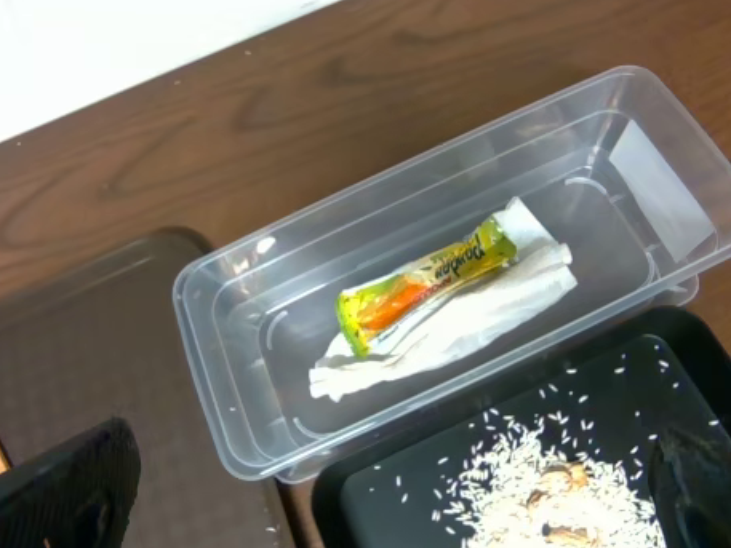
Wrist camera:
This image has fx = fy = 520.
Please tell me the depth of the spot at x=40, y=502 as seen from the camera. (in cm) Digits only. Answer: 7.3
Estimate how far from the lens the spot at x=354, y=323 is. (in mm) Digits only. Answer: 353
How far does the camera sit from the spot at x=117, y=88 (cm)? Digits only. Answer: 51.0
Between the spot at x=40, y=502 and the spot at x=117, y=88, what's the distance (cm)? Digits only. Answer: 52.3
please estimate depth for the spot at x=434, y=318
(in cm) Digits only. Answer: 35.3
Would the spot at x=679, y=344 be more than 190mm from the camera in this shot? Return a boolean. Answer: True
